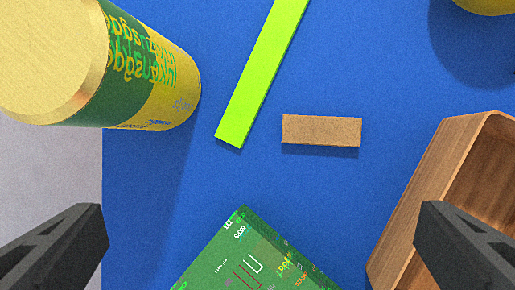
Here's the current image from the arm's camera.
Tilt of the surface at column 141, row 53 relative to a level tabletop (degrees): 90
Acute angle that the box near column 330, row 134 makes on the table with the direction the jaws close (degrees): 4
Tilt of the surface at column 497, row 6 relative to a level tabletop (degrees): 81
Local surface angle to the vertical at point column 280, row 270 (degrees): 90
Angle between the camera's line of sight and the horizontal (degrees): 80
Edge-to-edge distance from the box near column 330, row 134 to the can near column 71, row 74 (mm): 64
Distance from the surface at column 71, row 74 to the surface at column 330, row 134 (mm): 158
